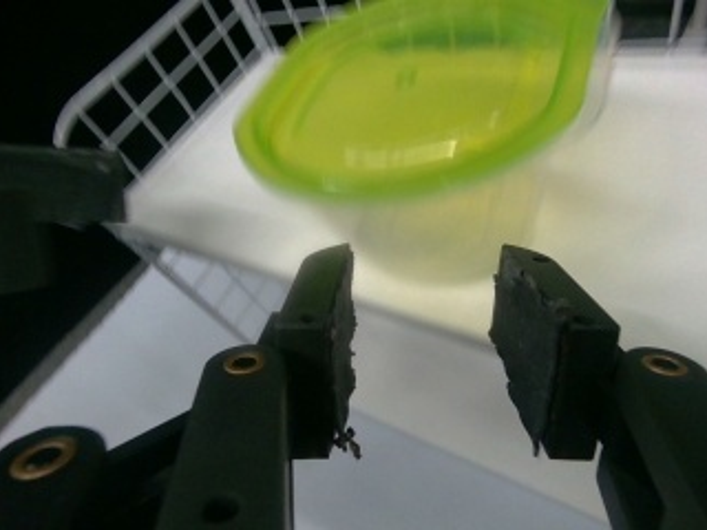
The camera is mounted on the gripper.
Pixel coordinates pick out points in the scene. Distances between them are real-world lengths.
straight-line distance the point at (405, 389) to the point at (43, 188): 26.0 cm
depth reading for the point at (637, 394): 6.3 cm
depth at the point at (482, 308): 15.6 cm
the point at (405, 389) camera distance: 34.8 cm
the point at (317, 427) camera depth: 7.9 cm
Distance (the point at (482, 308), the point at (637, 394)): 9.3 cm
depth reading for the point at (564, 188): 17.5 cm
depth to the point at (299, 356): 7.6 cm
